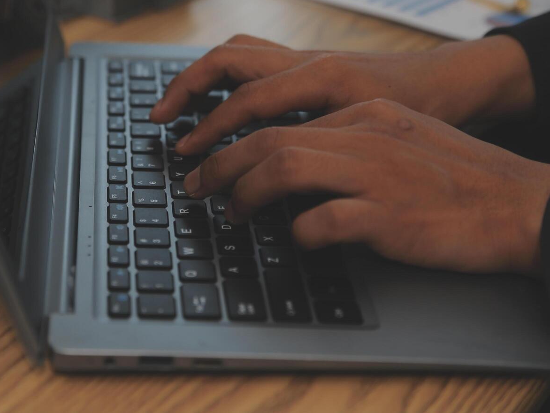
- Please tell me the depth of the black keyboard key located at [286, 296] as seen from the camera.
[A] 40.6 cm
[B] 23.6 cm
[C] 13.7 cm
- [A]
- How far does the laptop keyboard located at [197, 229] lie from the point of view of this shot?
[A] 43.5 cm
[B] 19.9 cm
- [A]
